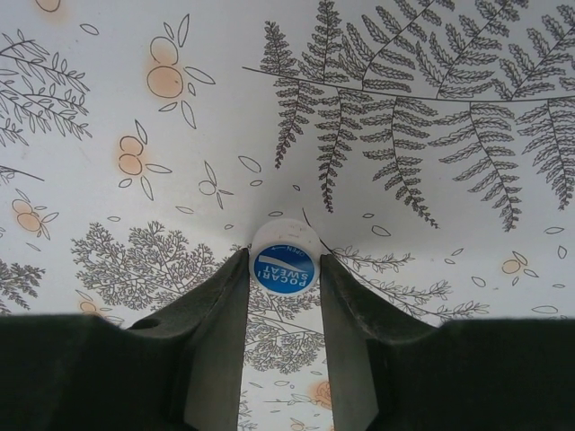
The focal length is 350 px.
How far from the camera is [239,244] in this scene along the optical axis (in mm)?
155

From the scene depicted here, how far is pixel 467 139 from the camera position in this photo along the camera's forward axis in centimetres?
12.4

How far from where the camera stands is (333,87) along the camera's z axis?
12.0 cm

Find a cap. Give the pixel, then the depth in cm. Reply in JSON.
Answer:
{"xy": [286, 256], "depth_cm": 13.6}

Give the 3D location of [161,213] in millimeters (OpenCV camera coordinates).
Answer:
(-54, 0, 150)

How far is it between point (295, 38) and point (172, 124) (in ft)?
0.18

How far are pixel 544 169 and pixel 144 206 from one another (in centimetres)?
15.6

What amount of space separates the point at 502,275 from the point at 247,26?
0.466ft

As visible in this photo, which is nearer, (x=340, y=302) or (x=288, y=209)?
(x=340, y=302)

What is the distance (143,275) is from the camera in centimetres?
16.8

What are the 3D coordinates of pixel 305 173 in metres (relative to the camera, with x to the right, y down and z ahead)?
(0.006, -0.015, 0.136)

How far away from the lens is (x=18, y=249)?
166 mm

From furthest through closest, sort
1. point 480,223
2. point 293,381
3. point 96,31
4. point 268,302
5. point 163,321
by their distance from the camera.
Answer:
point 293,381 > point 268,302 > point 480,223 > point 96,31 > point 163,321

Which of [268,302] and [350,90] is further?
[268,302]

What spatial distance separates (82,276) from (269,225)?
0.327 feet

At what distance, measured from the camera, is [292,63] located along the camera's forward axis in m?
0.12

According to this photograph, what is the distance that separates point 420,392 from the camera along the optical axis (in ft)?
0.14

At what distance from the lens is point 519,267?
0.15m
